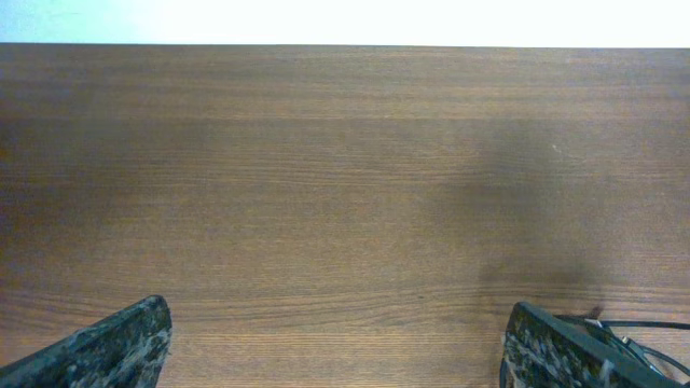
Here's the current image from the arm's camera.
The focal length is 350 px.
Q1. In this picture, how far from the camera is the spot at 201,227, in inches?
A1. The camera is 16.5 inches from the spot at 201,227.

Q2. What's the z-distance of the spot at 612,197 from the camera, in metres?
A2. Approximately 0.452 metres.

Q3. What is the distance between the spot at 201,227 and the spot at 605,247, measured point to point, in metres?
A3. Straight line: 0.489 metres.

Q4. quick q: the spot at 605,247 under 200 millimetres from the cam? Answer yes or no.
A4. No.

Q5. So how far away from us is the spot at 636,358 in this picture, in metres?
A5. Roughly 0.364 metres.

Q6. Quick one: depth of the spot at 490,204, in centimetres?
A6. Depth: 44.3 centimetres.

